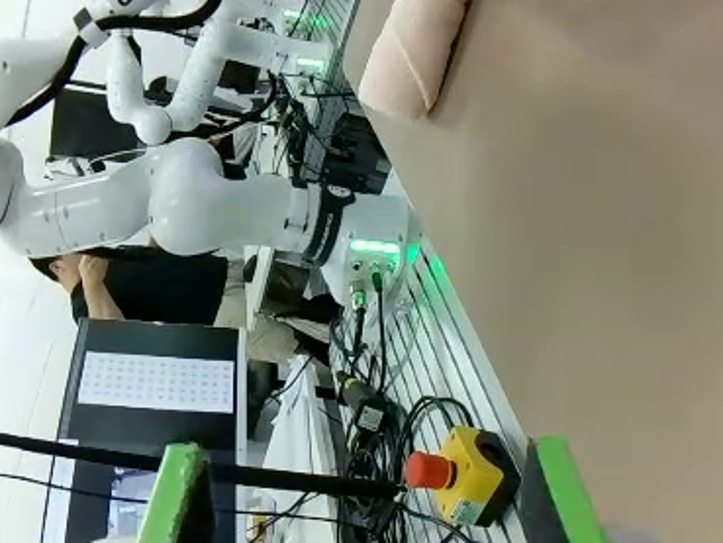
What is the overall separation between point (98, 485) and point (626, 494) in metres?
1.067

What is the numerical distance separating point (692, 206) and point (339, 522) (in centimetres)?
86.5

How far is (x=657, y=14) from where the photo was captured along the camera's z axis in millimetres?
381

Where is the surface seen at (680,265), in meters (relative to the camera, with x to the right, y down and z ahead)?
(0.161, -0.004, 0.333)

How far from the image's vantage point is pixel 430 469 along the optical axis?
0.686 meters

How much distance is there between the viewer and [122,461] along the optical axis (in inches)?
29.32

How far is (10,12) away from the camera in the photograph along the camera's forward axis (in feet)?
13.812

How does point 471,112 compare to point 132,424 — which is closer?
point 471,112

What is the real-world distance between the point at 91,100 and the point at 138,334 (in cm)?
138.8

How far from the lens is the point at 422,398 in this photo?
36.15 inches

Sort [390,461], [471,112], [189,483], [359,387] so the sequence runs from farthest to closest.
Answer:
[359,387] → [390,461] → [471,112] → [189,483]

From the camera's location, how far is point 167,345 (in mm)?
1446

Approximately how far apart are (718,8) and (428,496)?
0.683 m

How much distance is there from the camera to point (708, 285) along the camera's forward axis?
31.2 centimetres

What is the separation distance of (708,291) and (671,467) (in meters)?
0.086

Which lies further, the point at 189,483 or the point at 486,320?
the point at 486,320

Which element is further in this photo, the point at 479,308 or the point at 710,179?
the point at 479,308

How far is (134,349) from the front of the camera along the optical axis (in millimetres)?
1417

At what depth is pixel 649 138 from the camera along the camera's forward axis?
37.3 centimetres

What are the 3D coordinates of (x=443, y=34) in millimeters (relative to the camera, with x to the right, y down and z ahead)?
(79, -230, 658)

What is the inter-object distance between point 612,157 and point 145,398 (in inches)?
44.83

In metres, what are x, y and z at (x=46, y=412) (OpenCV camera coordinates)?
(-1.606, 0.707, 3.315)

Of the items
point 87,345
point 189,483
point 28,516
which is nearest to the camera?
point 189,483
